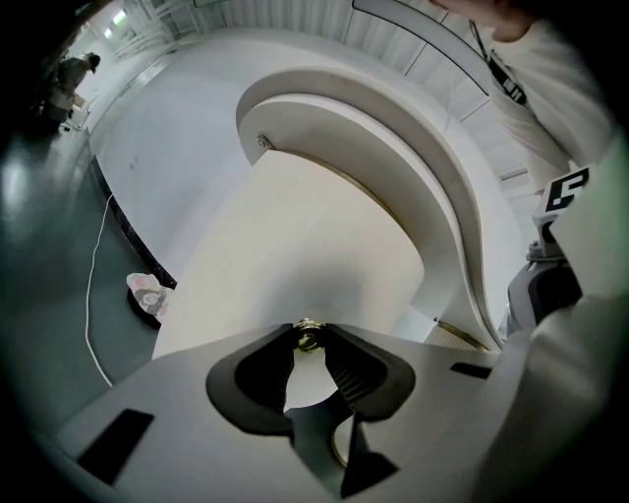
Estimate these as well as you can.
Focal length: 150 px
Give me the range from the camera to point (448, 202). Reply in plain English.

The camera is 9.8 centimetres from point (448, 202).

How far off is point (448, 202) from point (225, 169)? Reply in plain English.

About 89.2 centimetres apart.

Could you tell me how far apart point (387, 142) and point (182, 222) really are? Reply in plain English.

Approximately 93.4 centimetres.

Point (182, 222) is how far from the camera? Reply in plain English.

The depth is 63.5 centimetres.

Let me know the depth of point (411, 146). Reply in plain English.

About 8.7 centimetres.

